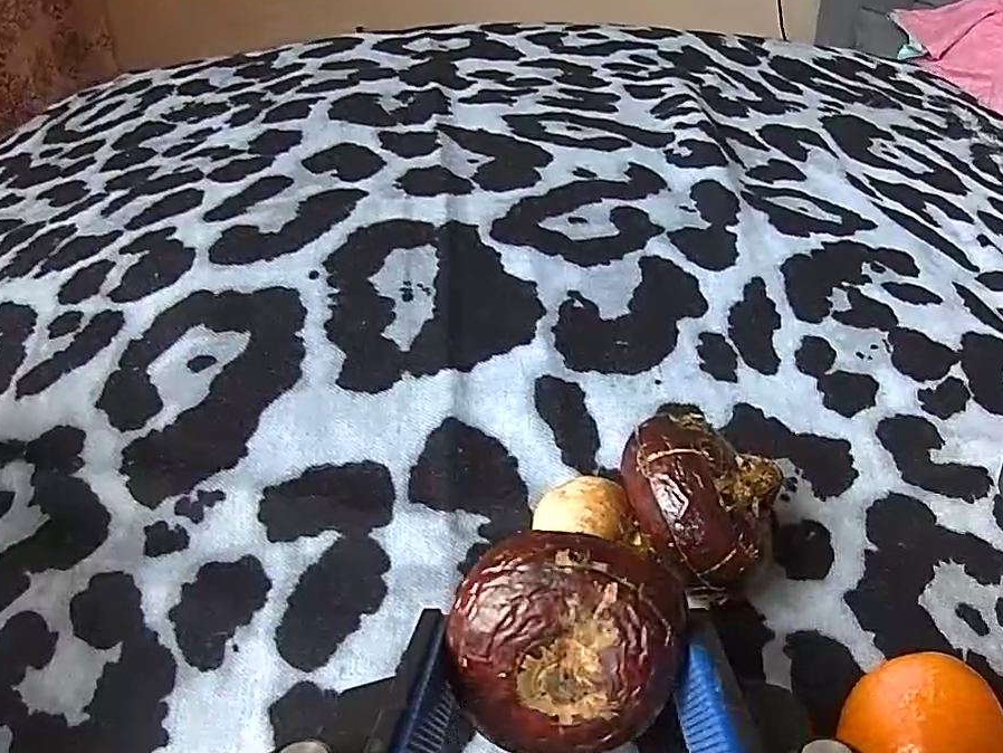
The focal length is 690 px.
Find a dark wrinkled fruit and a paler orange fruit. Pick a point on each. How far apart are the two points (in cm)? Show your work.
Dark wrinkled fruit: pixel (563, 625), depth ≈ 10.3 cm
Paler orange fruit: pixel (923, 715), depth ≈ 10.7 cm
Difference across the image ≈ 6.9 cm
Depth difference = 10.7 - 10.3 = 0.4 cm
Total distance = sqrt(difference across the image^2 + depth difference^2) = sqrt(6.9^2 + 0.4^2) = 6.9 cm
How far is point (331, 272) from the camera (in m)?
0.204
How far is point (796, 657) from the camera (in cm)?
14.3
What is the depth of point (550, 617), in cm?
10.3
